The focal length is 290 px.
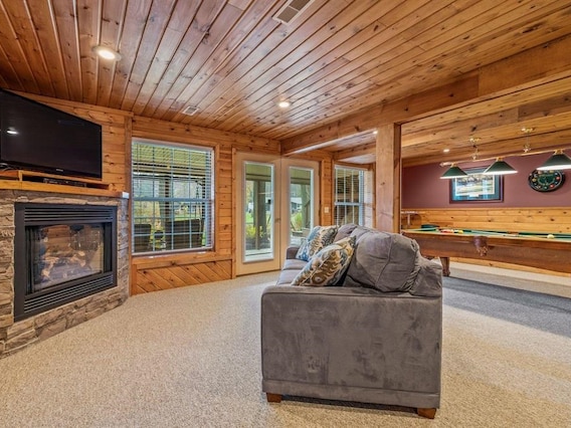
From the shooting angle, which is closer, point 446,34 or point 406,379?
point 406,379

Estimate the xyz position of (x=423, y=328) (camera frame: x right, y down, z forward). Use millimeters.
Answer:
(730, 607, 1556)

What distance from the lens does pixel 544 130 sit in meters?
4.59

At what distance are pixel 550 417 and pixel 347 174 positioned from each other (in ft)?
17.3

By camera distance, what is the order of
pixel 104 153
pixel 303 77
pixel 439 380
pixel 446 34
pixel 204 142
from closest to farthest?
pixel 439 380 < pixel 446 34 < pixel 303 77 < pixel 104 153 < pixel 204 142

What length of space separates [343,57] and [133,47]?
1661 mm

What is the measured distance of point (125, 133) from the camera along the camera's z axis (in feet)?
11.9

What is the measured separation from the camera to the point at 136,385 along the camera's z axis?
1.78 m

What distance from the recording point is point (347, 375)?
1605 mm

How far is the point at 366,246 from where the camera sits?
5.84 feet

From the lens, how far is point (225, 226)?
4.52 metres

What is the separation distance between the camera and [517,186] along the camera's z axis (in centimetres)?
557

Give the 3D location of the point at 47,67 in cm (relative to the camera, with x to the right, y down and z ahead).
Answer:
(-213, -131, 247)

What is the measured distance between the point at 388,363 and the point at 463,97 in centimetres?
243

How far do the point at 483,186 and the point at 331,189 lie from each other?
3086 millimetres

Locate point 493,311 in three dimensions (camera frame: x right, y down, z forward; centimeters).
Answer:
(223, 106, 320)

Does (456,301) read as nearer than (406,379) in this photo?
No

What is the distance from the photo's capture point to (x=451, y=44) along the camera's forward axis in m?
2.18

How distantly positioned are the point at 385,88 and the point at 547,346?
2.65m

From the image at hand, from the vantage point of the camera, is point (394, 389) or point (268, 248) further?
point (268, 248)

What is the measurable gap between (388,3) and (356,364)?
2102 mm

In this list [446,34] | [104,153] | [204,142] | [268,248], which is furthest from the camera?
[268,248]

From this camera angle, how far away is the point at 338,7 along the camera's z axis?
1.77 m
